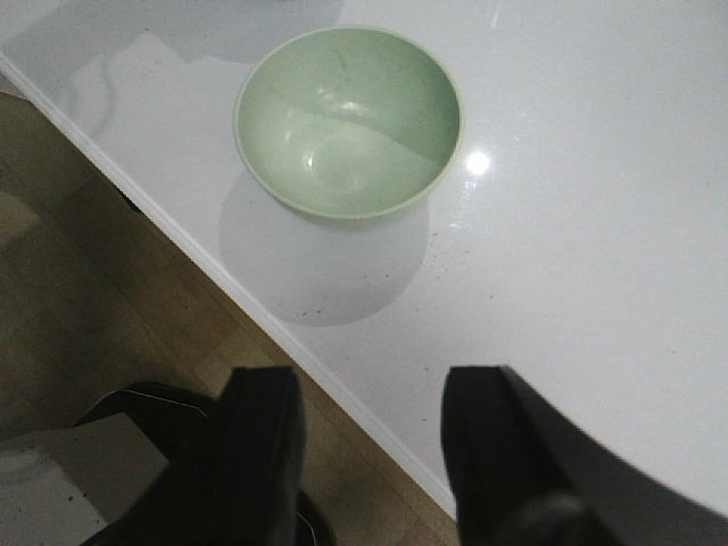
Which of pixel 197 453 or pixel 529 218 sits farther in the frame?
pixel 529 218

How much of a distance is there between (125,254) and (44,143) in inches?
13.88

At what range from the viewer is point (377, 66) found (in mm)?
361

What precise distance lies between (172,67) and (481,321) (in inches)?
11.35

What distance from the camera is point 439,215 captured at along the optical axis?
1.226 ft

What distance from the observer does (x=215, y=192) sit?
1.245 ft

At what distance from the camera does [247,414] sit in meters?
0.09

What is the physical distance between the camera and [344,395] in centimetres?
33.3

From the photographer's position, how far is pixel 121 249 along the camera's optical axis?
1202mm

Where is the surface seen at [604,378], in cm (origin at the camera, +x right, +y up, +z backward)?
(14.5, -7.1, -33.6)

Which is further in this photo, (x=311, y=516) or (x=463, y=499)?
(x=311, y=516)

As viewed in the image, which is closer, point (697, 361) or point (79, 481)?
point (697, 361)

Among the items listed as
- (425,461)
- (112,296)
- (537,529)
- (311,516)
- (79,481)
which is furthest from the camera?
(112,296)

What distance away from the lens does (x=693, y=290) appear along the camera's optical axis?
1.167 ft

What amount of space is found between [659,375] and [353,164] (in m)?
0.23

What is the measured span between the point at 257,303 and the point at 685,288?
0.885ft

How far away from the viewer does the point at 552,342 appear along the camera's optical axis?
0.34 metres

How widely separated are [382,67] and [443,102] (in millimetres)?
50

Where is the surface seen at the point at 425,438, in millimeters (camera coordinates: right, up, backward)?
(38, -103, -323)

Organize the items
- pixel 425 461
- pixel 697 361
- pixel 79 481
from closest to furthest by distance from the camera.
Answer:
pixel 425 461
pixel 697 361
pixel 79 481

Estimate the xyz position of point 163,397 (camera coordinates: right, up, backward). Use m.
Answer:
(-0.350, -0.245, -1.001)

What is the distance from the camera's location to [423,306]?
35.1 centimetres

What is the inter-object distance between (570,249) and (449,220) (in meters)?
0.08
